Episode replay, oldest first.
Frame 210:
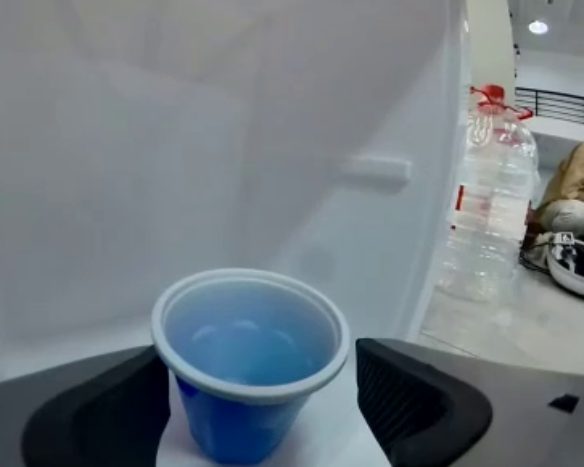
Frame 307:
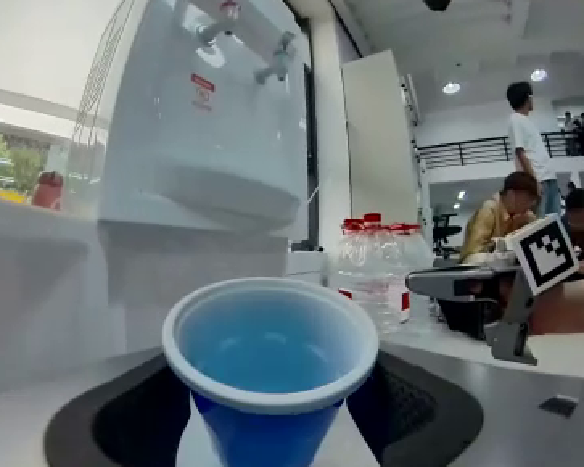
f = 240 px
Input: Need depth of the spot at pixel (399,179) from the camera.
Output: ~144.2 cm
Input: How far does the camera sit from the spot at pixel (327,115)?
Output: ~172.3 cm
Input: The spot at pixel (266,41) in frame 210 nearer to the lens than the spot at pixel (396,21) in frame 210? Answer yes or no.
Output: No
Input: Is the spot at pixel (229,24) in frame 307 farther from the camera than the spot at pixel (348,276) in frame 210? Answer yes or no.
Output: Yes
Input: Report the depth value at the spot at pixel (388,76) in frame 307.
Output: ~148.3 cm
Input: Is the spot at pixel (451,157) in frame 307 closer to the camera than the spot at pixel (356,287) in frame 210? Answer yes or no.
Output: No
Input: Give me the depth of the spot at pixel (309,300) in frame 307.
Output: ~8.9 cm
